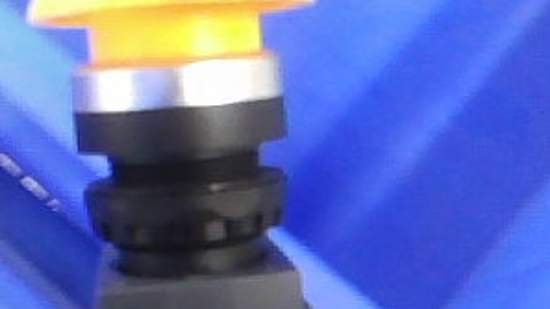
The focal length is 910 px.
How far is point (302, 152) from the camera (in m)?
0.372
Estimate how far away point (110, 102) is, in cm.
11.8
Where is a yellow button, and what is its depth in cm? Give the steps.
Position in the image: (160, 12)
Opposite edges: (38, 23), (311, 1)
Span in the image = √((311 - 38)² + (23 - 1)²) = 274 px
True span ≈ 3.8 cm
Distance from the camera = focal length · true span / span in the image = 910 · 3.8 / 274 = 12.6 cm
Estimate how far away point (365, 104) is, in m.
0.380
